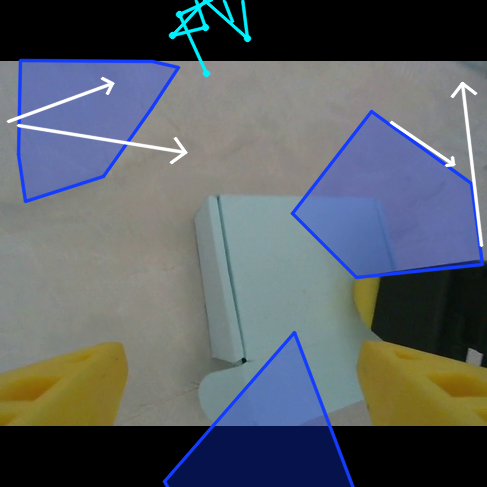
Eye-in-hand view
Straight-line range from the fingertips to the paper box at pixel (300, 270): 11.7 cm.
